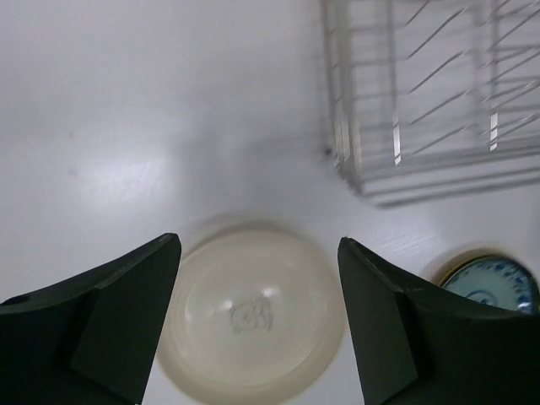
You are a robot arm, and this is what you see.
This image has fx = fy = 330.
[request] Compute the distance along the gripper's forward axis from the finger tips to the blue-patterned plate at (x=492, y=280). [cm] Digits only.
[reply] 10.0
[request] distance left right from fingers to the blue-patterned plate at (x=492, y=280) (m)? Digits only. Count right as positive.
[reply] 0.271
